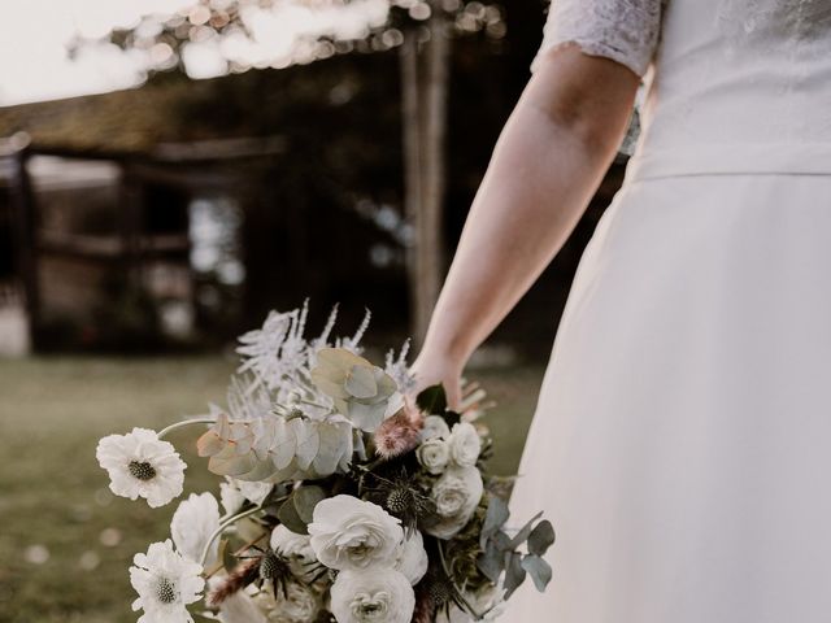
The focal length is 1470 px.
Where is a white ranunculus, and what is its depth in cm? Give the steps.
Position in the image: (353, 534)
Endpoints: (309, 525), (400, 541)
Apparent size = √((400 − 309)² + (541 − 525)²) = 92 px
Actual size ≈ 6.7 cm
Distance = focal length × actual size / apparent size = 1470 × 6.7 / 92 = 107.1 cm
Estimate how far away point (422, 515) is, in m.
1.121
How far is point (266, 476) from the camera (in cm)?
110.1
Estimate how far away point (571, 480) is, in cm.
123.5
